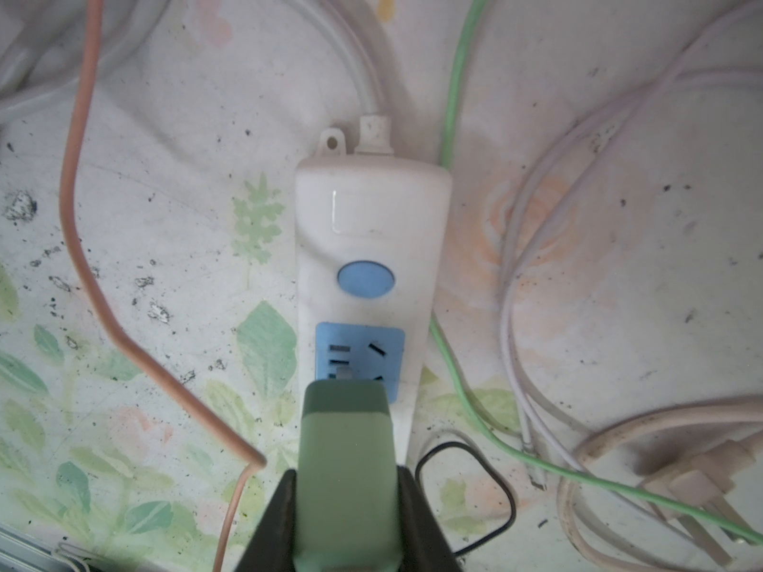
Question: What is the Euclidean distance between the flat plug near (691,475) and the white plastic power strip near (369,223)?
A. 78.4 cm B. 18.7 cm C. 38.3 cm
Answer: B. 18.7 cm

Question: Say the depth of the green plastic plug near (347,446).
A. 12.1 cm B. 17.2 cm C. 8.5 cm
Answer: C. 8.5 cm

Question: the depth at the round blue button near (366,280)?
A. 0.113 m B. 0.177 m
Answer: A. 0.113 m

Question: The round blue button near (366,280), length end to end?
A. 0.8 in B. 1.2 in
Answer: A. 0.8 in

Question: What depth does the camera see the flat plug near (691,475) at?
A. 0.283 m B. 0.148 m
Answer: B. 0.148 m

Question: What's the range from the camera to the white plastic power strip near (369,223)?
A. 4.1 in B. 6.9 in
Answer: A. 4.1 in

